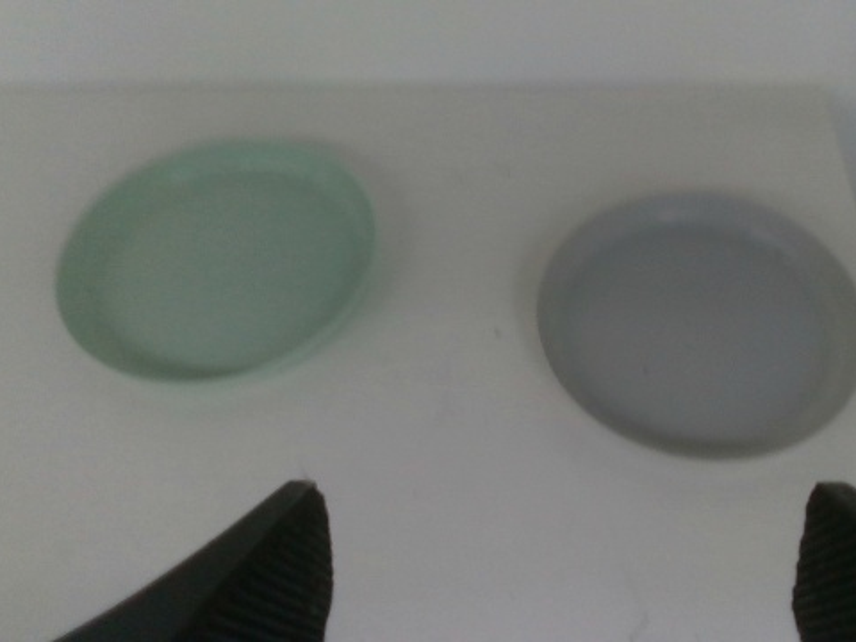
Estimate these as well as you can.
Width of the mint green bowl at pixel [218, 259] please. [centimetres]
About 18.7 cm, judging by the image.

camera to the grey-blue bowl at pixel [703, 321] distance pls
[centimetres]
Its depth is about 47.5 cm.

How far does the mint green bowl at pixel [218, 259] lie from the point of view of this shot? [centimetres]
Estimated at 49.9 cm.

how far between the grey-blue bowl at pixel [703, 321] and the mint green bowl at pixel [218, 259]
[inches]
Roughly 11.7 in in a straight line.

